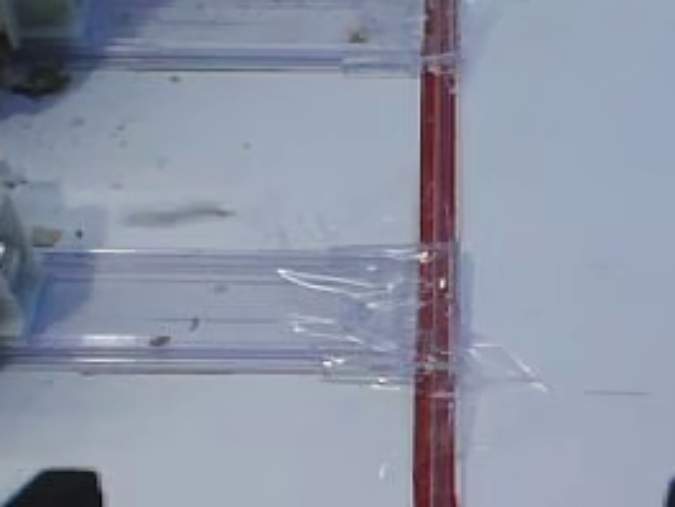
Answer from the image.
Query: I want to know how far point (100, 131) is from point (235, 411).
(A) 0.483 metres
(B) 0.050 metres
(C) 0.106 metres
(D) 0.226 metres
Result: C
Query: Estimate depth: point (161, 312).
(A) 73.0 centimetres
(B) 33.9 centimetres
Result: B
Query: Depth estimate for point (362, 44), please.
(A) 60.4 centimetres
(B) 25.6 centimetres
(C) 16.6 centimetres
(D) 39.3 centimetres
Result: D
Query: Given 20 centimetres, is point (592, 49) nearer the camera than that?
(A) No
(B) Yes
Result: A
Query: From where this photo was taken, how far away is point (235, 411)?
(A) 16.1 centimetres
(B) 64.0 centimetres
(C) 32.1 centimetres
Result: C
